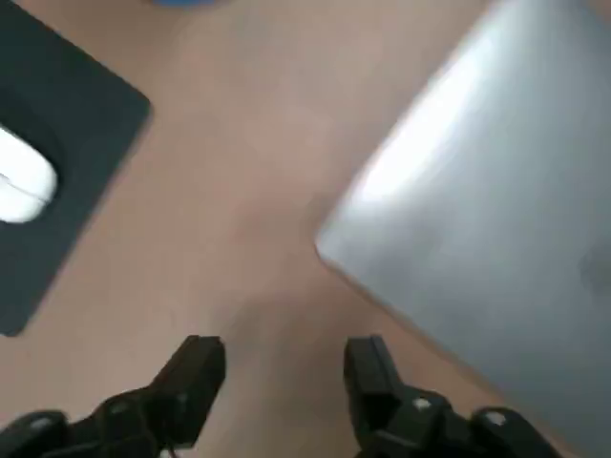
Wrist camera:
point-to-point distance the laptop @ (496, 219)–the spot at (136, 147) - 240 mm
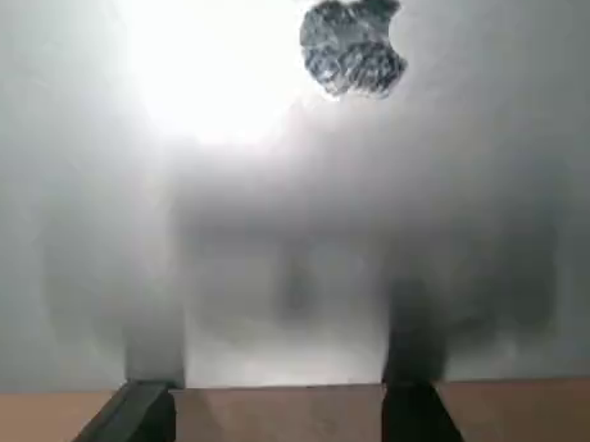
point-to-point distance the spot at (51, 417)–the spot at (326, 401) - 96 mm
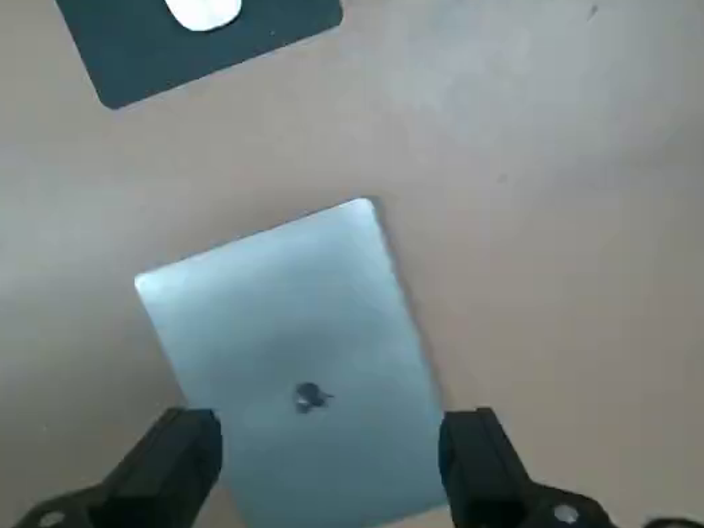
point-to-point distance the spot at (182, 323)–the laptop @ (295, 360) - 106 mm
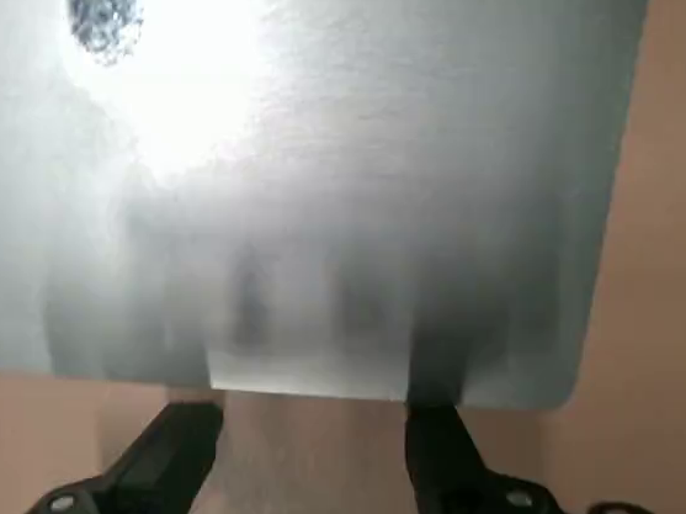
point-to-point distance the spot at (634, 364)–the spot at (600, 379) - 12 mm
